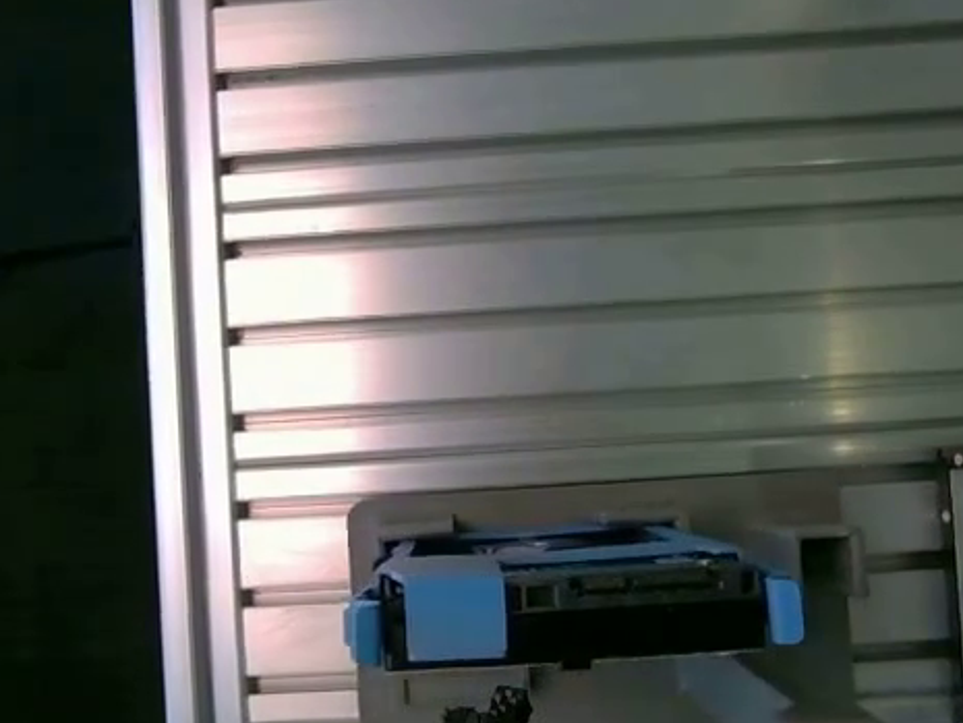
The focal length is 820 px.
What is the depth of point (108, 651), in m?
1.183
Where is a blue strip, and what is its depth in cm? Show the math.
Location: (783, 589)
Endpoints: (782, 575), (789, 645)
Apparent size = sqrt((789 - 782)^2 + (645 - 575)^2) = 70 px
Physical size ≈ 1.7 cm
Distance from the camera = focal length * physical size / apparent size = 820 * 1.7 / 70 = 19.9 cm
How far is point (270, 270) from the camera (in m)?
0.378
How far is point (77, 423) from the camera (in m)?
1.195
